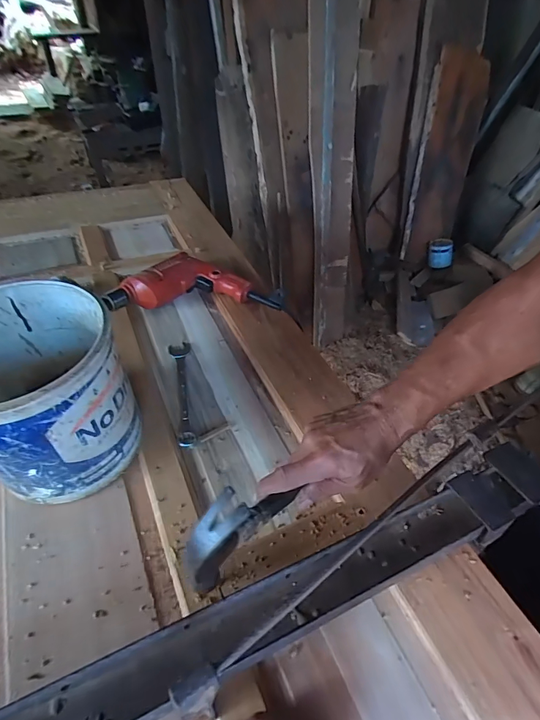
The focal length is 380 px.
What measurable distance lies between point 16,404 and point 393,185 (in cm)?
200.6

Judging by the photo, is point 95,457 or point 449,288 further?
point 449,288

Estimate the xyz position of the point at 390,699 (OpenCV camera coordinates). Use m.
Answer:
(0.109, 0.307, 0.347)

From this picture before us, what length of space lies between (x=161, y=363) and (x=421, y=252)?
175.7 centimetres

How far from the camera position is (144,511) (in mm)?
451

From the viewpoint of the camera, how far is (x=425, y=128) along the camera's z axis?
1.724 metres

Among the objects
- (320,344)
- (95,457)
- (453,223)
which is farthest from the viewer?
(453,223)

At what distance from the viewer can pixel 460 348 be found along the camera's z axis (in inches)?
14.45

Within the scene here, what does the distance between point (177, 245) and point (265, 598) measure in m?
0.742

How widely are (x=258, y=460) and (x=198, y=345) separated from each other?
239 mm

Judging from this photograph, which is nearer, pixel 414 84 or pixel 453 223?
pixel 414 84

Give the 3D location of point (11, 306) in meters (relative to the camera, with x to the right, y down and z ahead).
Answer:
(-0.298, -0.062, 0.443)

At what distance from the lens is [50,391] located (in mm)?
328

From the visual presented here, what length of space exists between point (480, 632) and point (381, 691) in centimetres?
11.8

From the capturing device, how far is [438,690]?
0.354 meters

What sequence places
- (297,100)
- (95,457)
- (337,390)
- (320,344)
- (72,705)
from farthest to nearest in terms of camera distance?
(320,344)
(297,100)
(337,390)
(95,457)
(72,705)

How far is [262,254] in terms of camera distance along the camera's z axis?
1.534m

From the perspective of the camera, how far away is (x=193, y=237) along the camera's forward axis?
34.77 inches

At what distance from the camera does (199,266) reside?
0.736m

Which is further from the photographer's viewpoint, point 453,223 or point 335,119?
point 453,223

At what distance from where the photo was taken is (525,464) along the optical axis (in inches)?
46.19

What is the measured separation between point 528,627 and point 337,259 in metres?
1.255

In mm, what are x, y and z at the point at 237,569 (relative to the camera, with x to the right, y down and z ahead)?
(-34, 220, 403)
